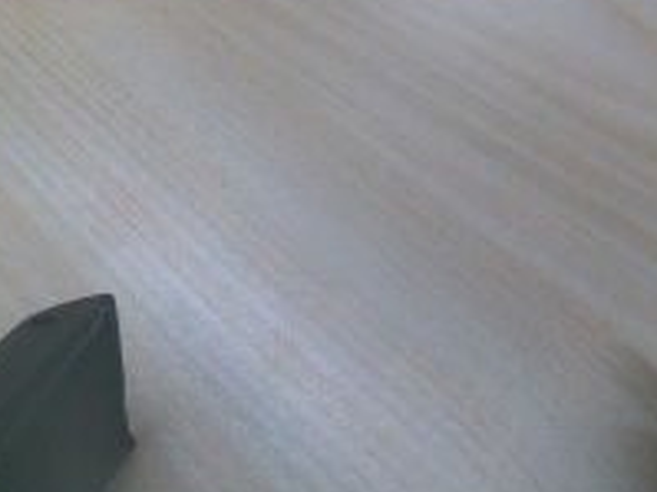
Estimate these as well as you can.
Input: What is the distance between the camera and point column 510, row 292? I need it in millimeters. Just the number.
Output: 114
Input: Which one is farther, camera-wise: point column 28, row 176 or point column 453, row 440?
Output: point column 28, row 176
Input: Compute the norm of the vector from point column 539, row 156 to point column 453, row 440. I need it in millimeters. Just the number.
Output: 55
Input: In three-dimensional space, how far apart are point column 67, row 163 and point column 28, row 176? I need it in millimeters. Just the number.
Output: 7
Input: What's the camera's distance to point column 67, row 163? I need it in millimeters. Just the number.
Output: 129
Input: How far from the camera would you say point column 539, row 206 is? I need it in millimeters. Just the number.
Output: 122
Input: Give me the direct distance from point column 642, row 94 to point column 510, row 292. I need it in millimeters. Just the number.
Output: 52
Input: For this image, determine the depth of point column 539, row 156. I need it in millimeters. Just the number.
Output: 128
